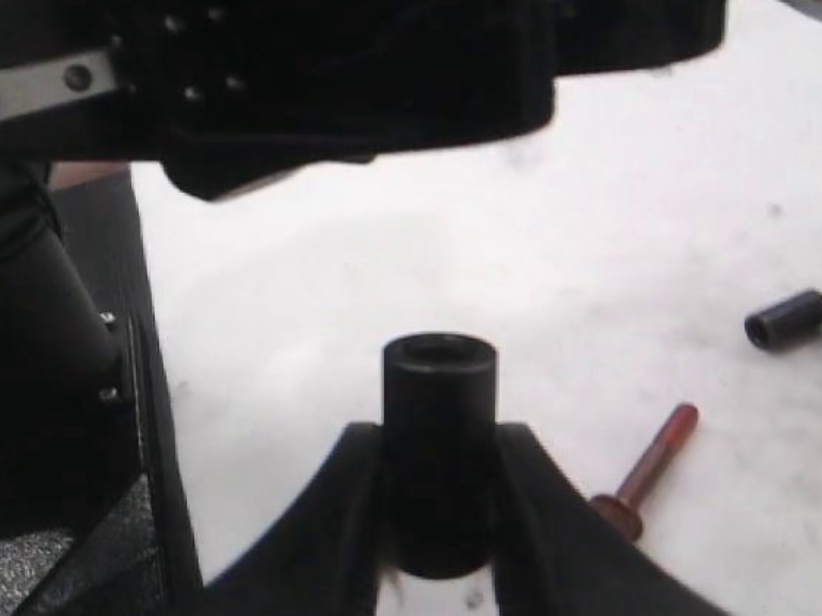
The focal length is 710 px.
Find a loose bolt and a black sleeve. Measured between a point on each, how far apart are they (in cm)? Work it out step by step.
Loose bolt: pixel (644, 470), depth ≈ 26.6 cm
Black sleeve: pixel (438, 381), depth ≈ 10.3 cm
Gap in the image plane ≈ 9.5 cm
Depth gap = 26.6 - 10.3 = 16.3 cm
Straight-line distance = √(gap in the image plane² + depth gap²) = √(9.5² + 16.3²) = 18.9 cm
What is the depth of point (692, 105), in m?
0.544
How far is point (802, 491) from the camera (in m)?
0.259
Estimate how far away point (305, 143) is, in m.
0.124
